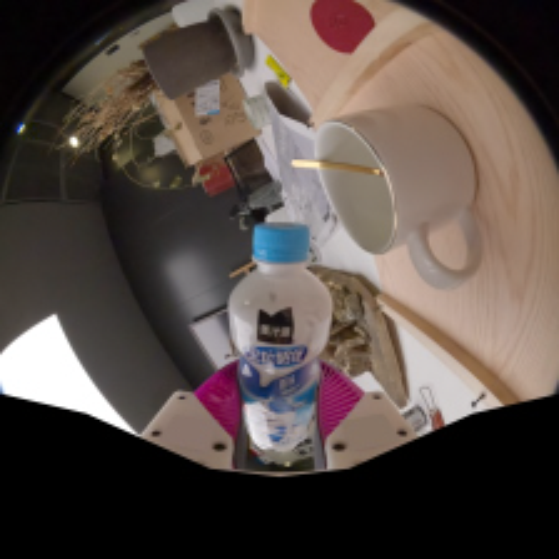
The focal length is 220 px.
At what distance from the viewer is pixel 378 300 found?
1.013 feet

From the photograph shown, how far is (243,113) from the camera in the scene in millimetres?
538

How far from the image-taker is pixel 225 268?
2.342 meters

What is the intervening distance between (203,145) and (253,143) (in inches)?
42.35

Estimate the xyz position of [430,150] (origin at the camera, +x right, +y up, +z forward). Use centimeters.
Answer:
(7.2, 6.1, 7.1)

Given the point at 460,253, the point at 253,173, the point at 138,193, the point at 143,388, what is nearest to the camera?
the point at 460,253

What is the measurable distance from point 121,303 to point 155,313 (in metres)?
0.500

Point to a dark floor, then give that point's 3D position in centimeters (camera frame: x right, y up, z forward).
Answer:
(138, 275), at (-176.7, 3.1, 229.0)

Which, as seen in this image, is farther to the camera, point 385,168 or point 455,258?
point 455,258

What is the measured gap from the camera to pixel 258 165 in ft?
4.889

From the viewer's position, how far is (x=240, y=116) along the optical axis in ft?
1.776

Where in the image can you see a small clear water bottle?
(278, 338)

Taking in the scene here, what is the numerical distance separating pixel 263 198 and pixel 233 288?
175.7 cm

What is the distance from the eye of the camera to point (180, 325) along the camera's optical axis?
2448mm

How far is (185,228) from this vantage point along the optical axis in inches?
87.60

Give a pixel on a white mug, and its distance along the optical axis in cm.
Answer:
(400, 180), 7.5 cm

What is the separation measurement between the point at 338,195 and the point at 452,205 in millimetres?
86

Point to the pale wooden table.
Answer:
(512, 325)

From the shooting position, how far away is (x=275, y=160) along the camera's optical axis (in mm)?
636

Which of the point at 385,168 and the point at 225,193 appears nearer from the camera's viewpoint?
the point at 385,168

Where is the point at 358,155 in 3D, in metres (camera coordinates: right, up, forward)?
(0.045, 0.071, 0.106)
